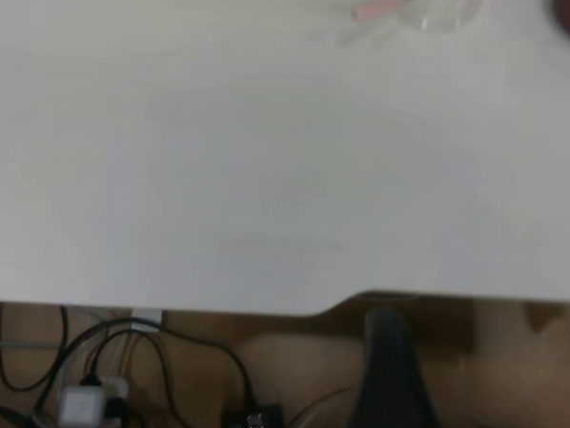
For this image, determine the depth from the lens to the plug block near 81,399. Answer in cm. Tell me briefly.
118.3 centimeters from the camera.

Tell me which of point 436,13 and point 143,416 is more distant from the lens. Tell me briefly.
That's point 143,416.

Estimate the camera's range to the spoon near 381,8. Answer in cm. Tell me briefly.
Roughly 53.5 centimeters from the viewpoint.

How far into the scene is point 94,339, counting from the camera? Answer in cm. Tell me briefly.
124.4 centimeters from the camera.

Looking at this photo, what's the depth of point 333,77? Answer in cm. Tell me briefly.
Approximately 51.9 centimeters.

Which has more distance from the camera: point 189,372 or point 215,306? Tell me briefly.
Point 189,372 is further away.

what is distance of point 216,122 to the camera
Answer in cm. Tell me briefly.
Around 50.5 centimeters.

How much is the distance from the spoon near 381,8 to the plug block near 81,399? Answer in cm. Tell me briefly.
The distance is about 98.8 centimeters.

